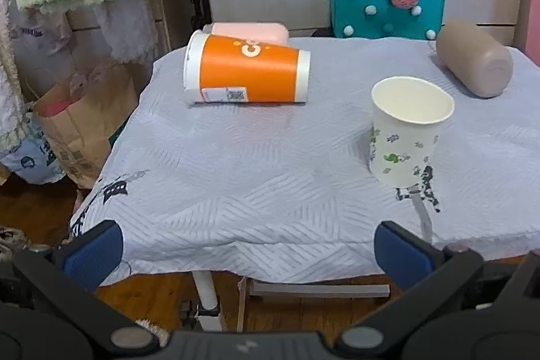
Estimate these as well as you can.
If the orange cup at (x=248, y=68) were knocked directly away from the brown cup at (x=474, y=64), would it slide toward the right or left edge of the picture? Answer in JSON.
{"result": "left"}

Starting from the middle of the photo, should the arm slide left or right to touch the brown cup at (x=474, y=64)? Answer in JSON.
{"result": "right"}

